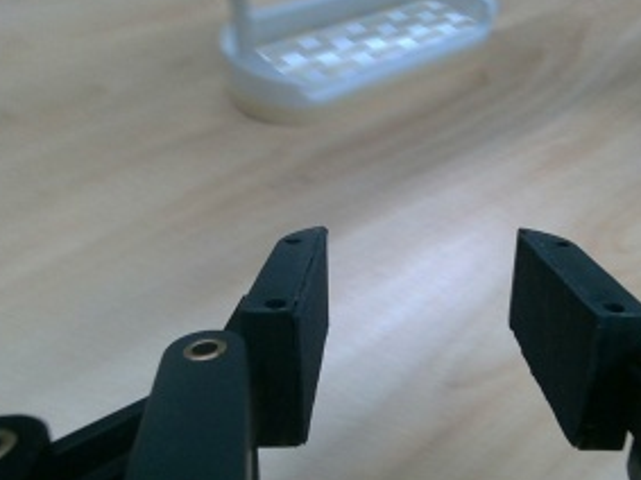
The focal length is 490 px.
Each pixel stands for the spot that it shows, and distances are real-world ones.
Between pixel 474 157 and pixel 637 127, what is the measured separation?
0.323 ft

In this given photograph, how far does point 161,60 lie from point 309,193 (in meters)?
0.132

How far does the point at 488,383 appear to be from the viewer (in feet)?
0.512

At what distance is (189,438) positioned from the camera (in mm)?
54

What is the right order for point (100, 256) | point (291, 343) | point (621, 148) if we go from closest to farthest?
point (291, 343) → point (100, 256) → point (621, 148)

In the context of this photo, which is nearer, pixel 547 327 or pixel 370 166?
pixel 547 327

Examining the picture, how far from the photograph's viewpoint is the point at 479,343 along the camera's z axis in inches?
6.51

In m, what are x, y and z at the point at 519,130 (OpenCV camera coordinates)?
(0.102, -0.056, 0.241)

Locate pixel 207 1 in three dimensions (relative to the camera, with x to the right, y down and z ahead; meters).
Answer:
(-0.072, -0.154, 0.326)

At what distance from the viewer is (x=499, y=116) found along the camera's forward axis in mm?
249

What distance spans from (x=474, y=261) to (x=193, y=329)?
106mm

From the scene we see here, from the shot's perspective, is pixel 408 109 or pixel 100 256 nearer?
pixel 100 256

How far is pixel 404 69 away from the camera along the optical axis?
0.841 feet

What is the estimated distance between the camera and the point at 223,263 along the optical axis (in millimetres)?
188

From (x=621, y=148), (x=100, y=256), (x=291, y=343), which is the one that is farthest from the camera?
(x=621, y=148)

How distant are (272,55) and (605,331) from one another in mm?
228

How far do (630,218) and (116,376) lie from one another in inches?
8.27

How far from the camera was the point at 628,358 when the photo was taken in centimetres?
6.7

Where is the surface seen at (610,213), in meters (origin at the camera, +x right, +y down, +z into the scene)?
(0.128, -0.012, 0.204)

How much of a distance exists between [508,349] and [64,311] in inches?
5.98

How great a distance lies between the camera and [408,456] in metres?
0.143

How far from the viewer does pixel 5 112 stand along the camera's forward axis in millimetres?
248

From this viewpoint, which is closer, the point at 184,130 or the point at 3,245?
the point at 3,245
